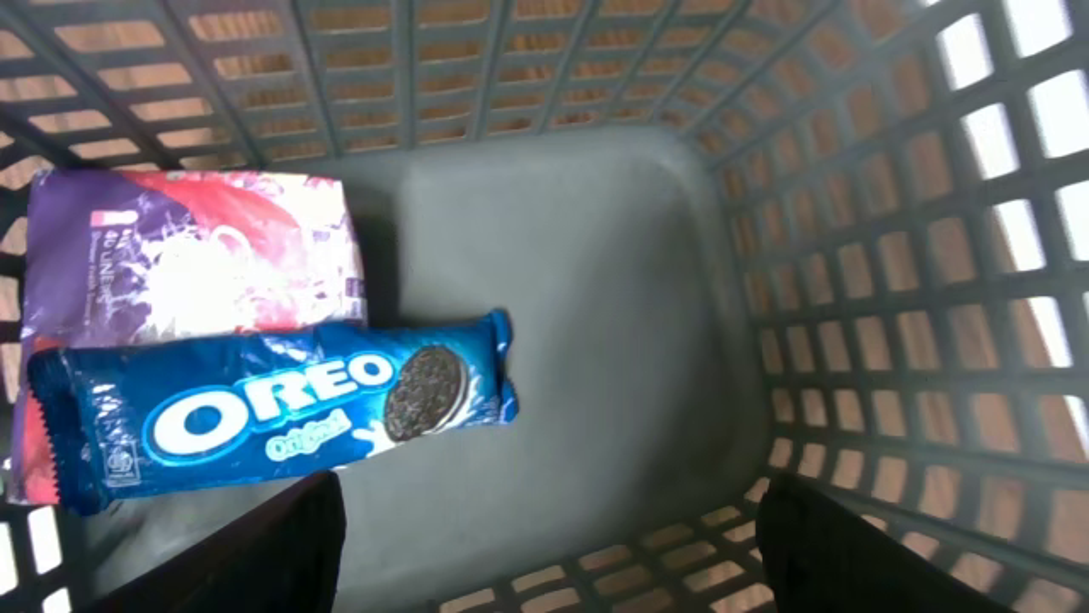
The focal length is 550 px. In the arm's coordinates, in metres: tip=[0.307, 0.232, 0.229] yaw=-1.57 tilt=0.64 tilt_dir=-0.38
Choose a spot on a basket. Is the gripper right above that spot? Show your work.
Basket: pixel (773, 240)
Spot straight below the gripper: (446, 424)
Offset right in the picture: about 0.176 m
Offset up in the picture: about 0.099 m
Picture right, in the arm's axes = (cos(yaw), sin(yaw)) = (cos(-1.57), sin(-1.57)) = (0.001, -1.000)
Picture up, in the arm's axes = (-sin(yaw), cos(yaw)) = (1.000, 0.001)
Move = offset right * picture right + offset up * picture up = 0.176 * (0.001, -1.000) + 0.099 * (1.000, 0.001) = (0.099, -0.176) m
Goal = tip + move = (0.307, 0.232) + (0.099, -0.176) = (0.406, 0.056) m
Distance to move = sqrt(0.099^2 + (-0.176)^2) = 0.202 m
Lined up (within 0.02 m)? 0.202 >= 0.02, so no
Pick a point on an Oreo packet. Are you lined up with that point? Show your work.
Oreo packet: pixel (213, 411)
Spot straight below the gripper: (446, 424)
Offset right in the picture: about -0.089 m
Offset up in the picture: about 0.007 m
Picture right, in the arm's axes = (cos(yaw), sin(yaw)) = (cos(-1.57), sin(-1.57)) = (0.001, -1.000)
Picture up, in the arm's axes = (-sin(yaw), cos(yaw)) = (1.000, 0.001)
Move = offset right * picture right + offset up * picture up = -0.089 * (0.001, -1.000) + 0.007 * (1.000, 0.001) = (0.007, 0.089) m
Goal = tip + move = (0.307, 0.232) + (0.007, 0.089) = (0.314, 0.321) m
Distance to move = sqrt(0.007^2 + 0.089^2) = 0.089 m
Lined up (within 0.02 m)? 0.089 >= 0.02, so no
